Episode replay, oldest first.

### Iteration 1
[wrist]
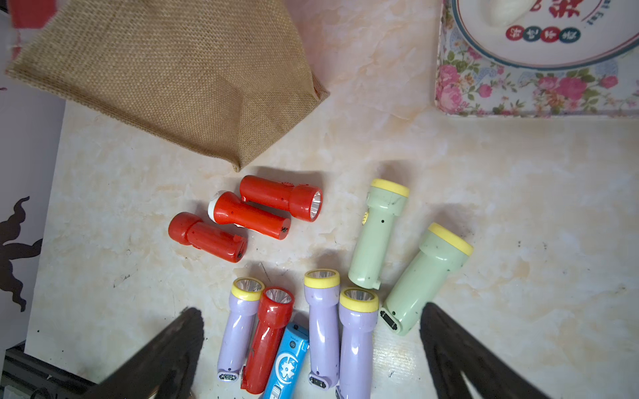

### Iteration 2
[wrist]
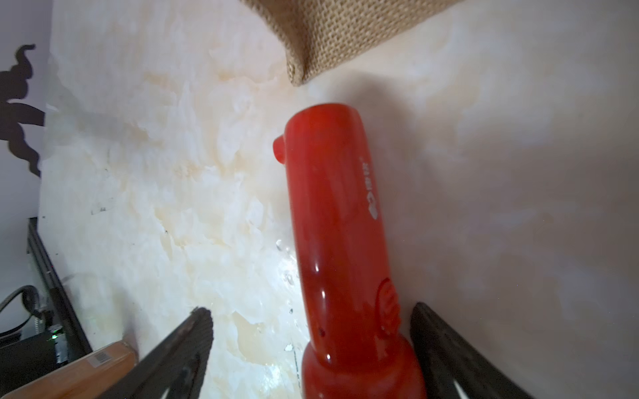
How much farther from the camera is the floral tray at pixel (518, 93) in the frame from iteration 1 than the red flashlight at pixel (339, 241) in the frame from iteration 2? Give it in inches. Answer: 7.4
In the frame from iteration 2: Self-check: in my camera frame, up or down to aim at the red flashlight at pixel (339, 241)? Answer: up
